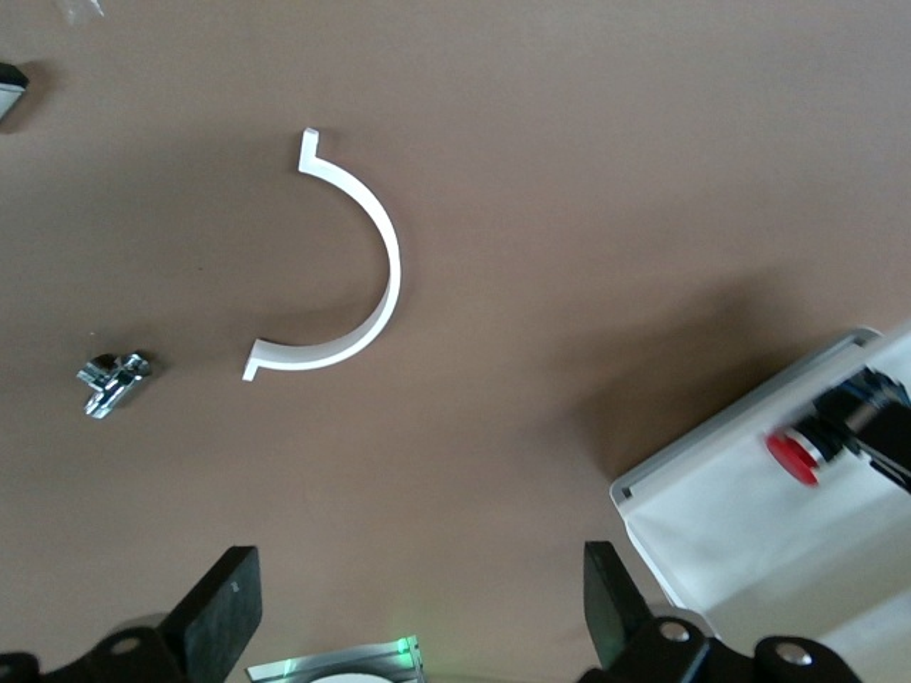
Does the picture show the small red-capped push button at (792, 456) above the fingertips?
yes
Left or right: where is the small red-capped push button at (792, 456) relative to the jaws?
right
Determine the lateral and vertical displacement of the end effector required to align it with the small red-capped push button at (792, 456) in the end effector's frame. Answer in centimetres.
right by 28.1 centimetres; down by 5.1 centimetres
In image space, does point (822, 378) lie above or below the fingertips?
above
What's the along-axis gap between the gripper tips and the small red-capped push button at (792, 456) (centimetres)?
~28.0 centimetres
